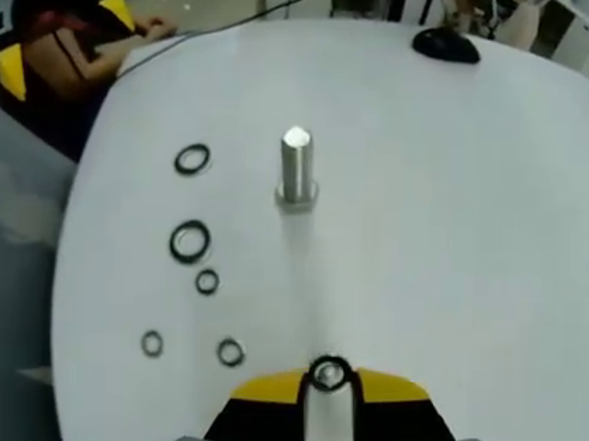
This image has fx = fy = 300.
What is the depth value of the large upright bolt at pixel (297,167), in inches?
Approximately 7.4 inches.
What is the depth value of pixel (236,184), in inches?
Approximately 9.4 inches.
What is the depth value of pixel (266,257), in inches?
Approximately 8.2 inches.
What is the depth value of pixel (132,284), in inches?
Approximately 7.9 inches.
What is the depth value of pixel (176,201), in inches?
Approximately 9.2 inches.
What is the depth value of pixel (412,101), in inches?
Approximately 11.4 inches.
